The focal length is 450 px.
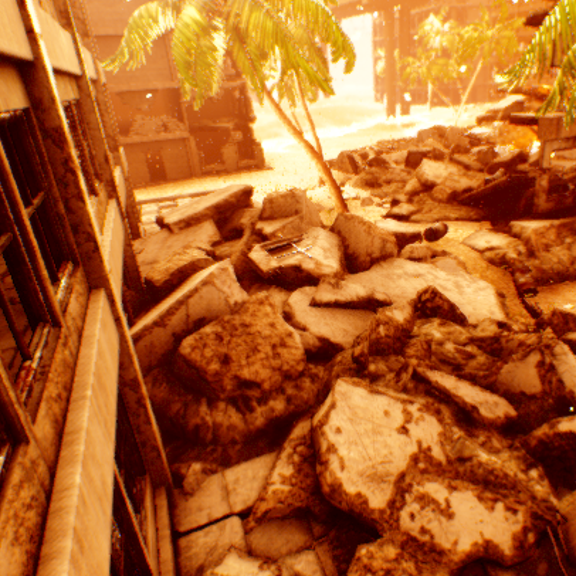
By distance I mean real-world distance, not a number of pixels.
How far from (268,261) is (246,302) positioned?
2202 millimetres

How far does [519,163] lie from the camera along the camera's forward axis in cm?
1960

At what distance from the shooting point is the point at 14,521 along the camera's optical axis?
2.23 m

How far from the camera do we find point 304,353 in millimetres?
7998

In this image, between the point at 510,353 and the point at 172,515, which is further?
the point at 510,353

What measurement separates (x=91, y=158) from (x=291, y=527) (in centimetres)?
750

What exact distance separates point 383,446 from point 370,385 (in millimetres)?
1114

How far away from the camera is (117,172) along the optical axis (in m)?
13.1

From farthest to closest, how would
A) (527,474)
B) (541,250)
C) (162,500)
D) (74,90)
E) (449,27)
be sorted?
(449,27), (541,250), (74,90), (162,500), (527,474)

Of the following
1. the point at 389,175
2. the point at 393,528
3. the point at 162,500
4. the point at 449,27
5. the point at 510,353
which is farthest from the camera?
the point at 449,27

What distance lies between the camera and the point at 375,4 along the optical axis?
6463 centimetres

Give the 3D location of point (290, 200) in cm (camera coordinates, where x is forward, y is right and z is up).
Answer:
(1245, 12, 240)

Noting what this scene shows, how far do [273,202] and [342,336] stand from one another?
5214 millimetres

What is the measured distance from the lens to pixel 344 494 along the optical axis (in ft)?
18.7

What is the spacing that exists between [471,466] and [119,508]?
4309 mm

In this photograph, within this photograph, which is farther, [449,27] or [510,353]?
[449,27]

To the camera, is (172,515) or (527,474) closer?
(527,474)

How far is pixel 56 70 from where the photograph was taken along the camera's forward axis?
597cm

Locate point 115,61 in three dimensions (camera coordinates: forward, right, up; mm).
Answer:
(17580, -6229, 8394)

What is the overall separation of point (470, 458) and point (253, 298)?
4350 millimetres

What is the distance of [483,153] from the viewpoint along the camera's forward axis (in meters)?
20.1

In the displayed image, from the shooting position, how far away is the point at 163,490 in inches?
264

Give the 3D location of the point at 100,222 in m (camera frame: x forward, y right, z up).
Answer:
(7.53, -2.87, 1.04)
